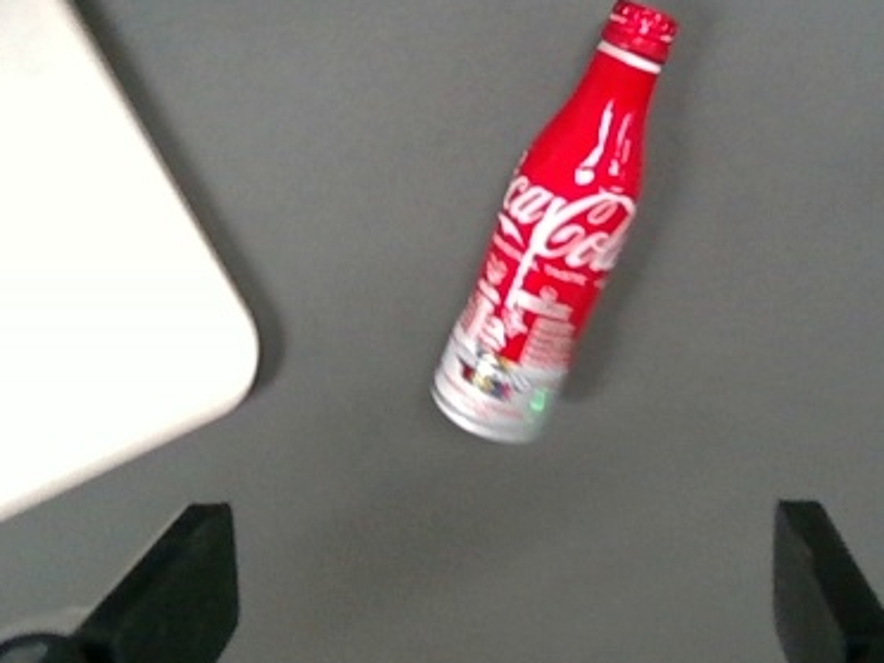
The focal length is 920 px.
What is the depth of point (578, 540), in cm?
43.6
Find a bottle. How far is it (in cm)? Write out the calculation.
Location: (571, 198)
Endpoints: (477, 434), (647, 8)
Apparent size = sqrt((647 - 477)^2 + (434 - 8)^2) = 459 px
Physical size ≈ 18.4 cm
Depth = focal length * physical size / apparent size = 920 * 18.4 / 459 = 36.9 cm
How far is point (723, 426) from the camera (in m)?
0.424
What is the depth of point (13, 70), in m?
0.401
